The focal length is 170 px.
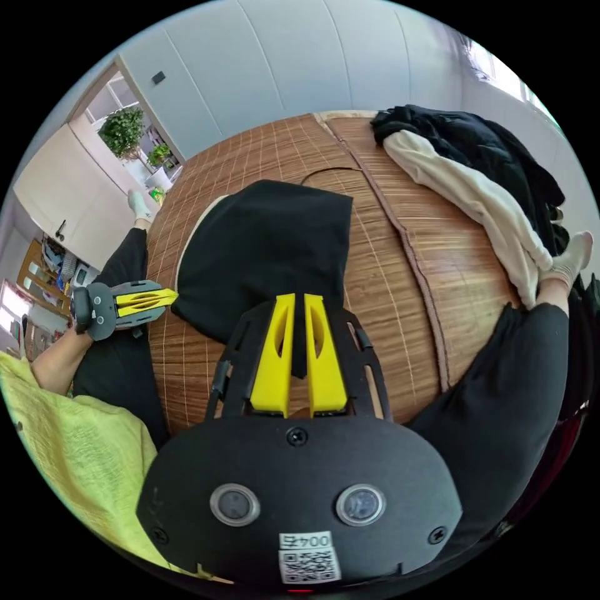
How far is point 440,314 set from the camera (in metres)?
0.218

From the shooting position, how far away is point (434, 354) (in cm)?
20.7

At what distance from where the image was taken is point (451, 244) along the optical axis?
24.9cm

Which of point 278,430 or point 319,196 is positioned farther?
point 319,196

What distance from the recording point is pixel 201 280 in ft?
1.042

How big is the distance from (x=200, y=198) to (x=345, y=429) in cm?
70.7

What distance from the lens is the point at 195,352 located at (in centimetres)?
29.5

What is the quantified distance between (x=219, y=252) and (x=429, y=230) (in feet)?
1.363

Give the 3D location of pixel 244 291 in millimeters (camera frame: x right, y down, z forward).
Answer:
(-100, -25, 293)

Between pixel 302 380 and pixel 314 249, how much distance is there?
20.2 centimetres

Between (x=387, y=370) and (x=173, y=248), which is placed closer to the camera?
(x=387, y=370)

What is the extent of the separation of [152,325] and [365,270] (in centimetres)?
50.1

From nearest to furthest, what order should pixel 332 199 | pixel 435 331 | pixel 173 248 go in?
pixel 435 331, pixel 332 199, pixel 173 248

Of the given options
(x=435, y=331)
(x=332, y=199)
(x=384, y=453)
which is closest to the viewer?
(x=384, y=453)

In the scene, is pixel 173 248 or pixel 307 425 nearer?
pixel 307 425

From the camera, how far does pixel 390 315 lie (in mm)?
241

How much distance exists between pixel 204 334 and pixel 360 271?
0.302m

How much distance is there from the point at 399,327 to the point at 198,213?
0.606m

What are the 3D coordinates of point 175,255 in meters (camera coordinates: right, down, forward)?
(-0.350, -0.141, 0.401)

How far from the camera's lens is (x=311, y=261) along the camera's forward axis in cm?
27.5

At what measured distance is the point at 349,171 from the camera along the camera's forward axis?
368mm

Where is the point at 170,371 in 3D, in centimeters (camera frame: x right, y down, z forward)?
(-28.1, 14.1, 29.8)

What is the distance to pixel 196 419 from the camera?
254 mm
